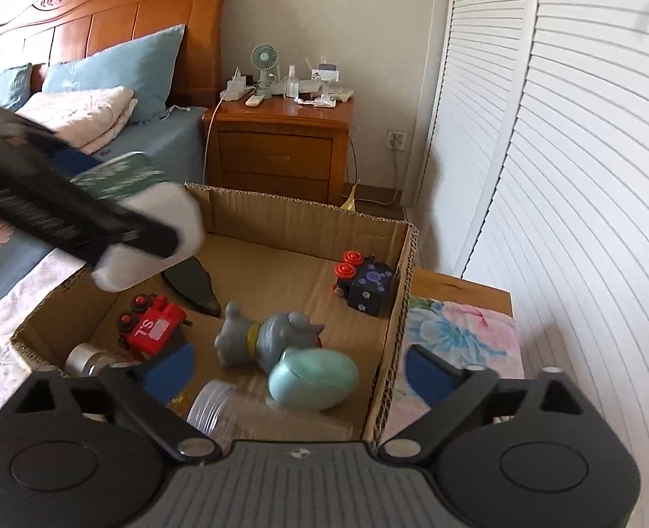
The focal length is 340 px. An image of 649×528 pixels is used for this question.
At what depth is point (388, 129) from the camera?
1.36 m

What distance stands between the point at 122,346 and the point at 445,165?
1082 mm

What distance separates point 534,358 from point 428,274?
0.22 m

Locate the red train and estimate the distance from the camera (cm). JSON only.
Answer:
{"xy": [155, 326], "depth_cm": 23.6}

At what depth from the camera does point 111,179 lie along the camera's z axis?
0.542ft

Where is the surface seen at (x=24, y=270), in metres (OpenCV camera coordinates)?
(-0.519, 0.011, 0.443)

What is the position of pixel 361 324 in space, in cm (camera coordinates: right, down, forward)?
(3.2, 5.1, 29.4)

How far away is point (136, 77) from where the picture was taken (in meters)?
0.92

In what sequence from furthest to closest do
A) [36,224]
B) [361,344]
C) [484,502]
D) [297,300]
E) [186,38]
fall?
[186,38], [297,300], [361,344], [36,224], [484,502]

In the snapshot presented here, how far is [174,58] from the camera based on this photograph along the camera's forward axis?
3.243 feet

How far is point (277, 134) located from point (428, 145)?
0.64 metres

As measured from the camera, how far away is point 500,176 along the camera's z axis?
59.4cm

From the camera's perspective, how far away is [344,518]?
1.47 inches

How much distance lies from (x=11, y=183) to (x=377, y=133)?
144.0 cm

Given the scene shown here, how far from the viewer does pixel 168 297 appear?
29.8 cm

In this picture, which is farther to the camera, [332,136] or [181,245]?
[332,136]

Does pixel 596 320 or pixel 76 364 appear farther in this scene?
pixel 596 320

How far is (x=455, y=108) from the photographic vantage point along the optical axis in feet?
3.23
